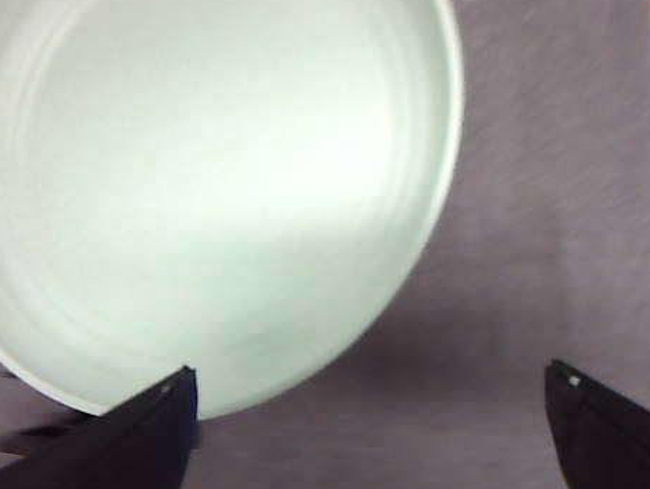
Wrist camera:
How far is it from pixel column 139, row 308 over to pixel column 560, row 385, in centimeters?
roughly 18.1 centimeters
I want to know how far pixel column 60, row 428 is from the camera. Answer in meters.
roughly 0.488 meters
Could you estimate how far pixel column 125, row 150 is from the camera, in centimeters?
roughly 26.9 centimeters
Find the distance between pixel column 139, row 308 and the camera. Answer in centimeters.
roughly 25.8 centimeters
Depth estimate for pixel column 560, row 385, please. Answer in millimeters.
roughly 120 millimeters
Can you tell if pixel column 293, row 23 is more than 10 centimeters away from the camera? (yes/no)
yes
